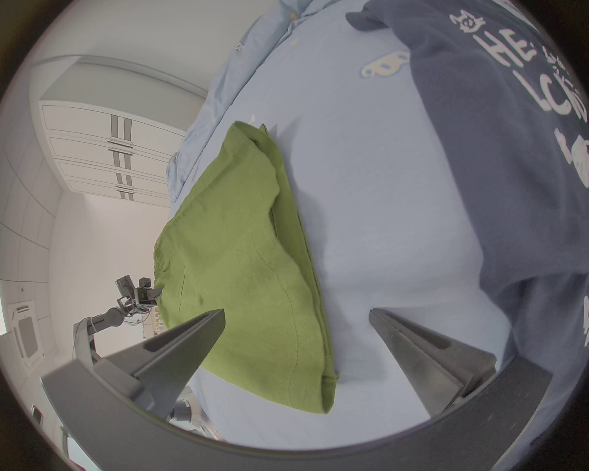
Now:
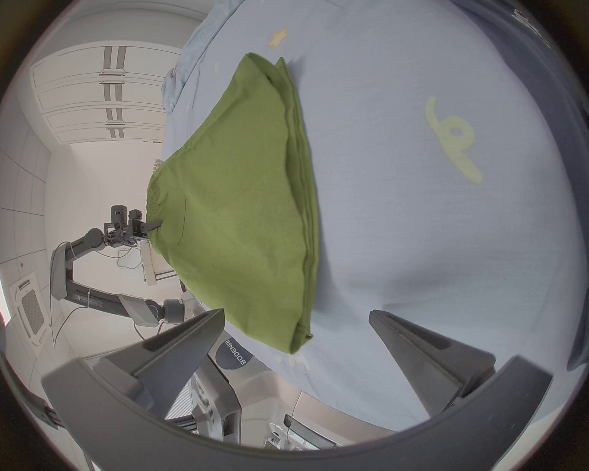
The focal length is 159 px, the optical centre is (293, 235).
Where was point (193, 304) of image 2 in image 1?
[199, 408]
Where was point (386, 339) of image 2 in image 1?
on the gripper
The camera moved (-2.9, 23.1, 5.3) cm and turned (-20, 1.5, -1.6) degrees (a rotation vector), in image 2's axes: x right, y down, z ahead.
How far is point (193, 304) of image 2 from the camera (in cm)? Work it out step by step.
Match in image 1: (199, 408)
Lens distortion: too large to triangulate
Depth ≈ 42.4 cm
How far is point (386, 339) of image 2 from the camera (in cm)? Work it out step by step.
Match in image 1: it moves with the camera, so can't triangulate
Depth ≈ 6.8 cm
